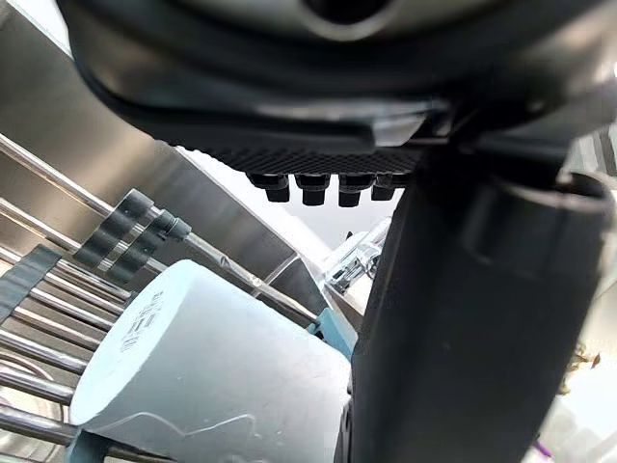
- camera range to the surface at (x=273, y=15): 3.7 cm
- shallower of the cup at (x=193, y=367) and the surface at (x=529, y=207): The surface at (x=529, y=207)
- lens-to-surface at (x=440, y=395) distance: 5.2 cm
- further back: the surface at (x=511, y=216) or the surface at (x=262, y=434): The surface at (x=262, y=434)
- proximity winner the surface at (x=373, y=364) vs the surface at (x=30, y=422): The surface at (x=373, y=364)
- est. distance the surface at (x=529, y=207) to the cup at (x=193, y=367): 12.0 cm
